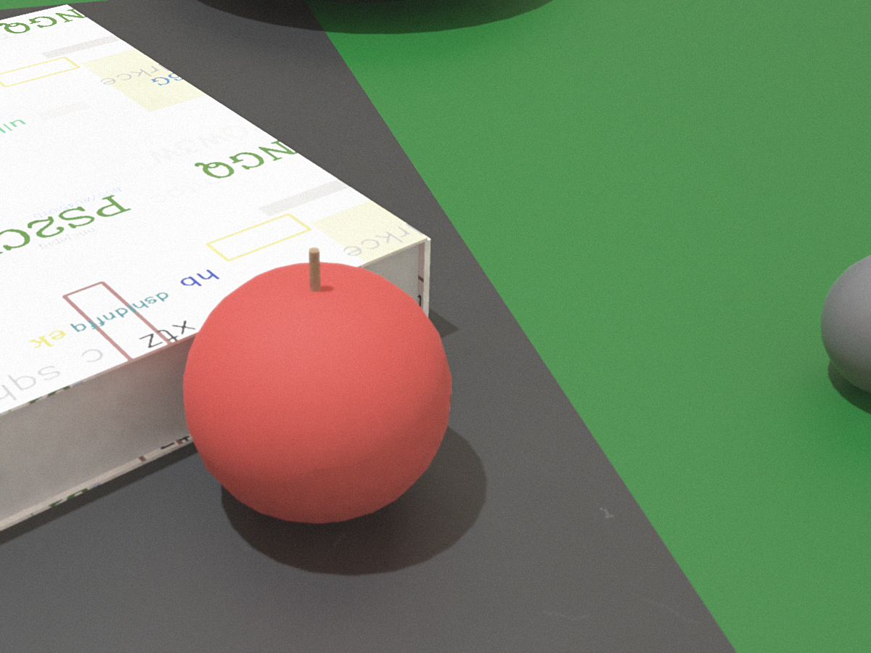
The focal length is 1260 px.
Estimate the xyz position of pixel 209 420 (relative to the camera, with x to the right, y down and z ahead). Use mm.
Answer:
(-49, 20, 274)

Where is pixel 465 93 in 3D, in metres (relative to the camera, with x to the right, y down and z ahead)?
(0.012, -0.092, 0.500)

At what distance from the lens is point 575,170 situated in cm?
45.0

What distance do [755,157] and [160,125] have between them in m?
0.214

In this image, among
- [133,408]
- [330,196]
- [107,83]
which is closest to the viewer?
[133,408]

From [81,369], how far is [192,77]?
0.239 meters

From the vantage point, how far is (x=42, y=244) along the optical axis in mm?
337

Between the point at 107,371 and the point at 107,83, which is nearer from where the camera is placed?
the point at 107,371

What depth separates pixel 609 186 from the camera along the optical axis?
0.441 m

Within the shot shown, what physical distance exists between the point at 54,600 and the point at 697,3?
42.7cm

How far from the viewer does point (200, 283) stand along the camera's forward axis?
1.064 ft

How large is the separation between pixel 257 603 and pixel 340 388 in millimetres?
54

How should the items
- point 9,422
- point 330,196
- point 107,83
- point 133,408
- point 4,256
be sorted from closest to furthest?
point 9,422 → point 133,408 → point 4,256 → point 330,196 → point 107,83

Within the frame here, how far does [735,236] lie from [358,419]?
19.4cm

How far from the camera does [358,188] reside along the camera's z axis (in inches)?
17.10

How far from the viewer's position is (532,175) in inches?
17.55

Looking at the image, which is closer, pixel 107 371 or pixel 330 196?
pixel 107 371

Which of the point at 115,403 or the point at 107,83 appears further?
the point at 107,83

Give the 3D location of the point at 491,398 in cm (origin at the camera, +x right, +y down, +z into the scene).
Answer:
(1.5, 2.0, 34.1)

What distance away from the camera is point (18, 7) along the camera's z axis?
560 millimetres

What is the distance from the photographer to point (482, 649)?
0.271 metres

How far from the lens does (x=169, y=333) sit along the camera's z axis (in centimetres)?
30.6
